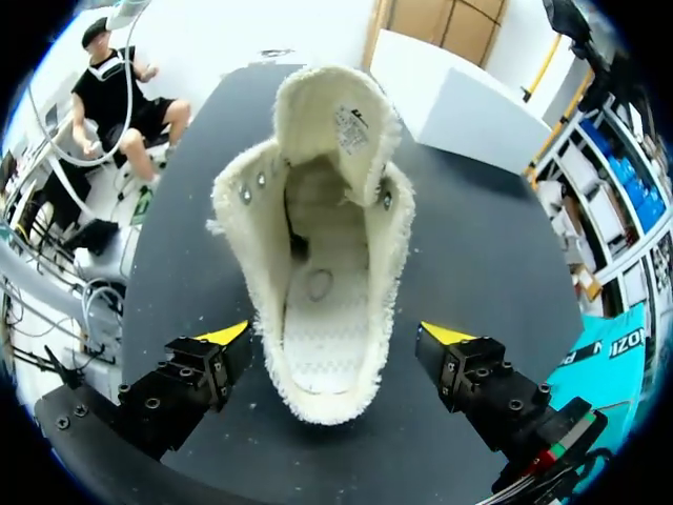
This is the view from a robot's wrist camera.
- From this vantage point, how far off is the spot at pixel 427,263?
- Somewhere near 0.204 meters.
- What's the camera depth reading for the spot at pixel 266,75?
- 0.384 meters.
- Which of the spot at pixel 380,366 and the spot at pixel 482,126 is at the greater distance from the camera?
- The spot at pixel 482,126 is more distant.
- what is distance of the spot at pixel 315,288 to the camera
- That's 0.167 meters.
